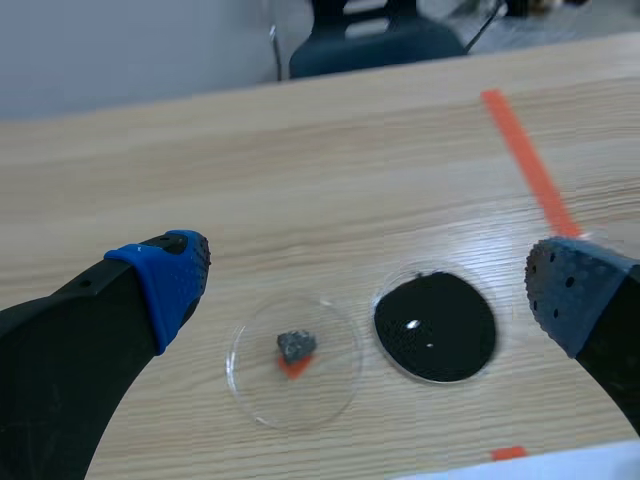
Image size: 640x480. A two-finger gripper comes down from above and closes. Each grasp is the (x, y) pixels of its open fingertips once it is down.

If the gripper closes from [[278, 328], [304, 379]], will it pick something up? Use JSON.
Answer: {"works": true}

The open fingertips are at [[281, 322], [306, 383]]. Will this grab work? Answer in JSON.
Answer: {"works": true}

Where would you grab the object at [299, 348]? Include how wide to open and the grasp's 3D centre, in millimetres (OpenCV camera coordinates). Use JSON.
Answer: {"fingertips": [[287, 324], [312, 374]], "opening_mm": 40, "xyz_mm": [-16, 69, 268]}

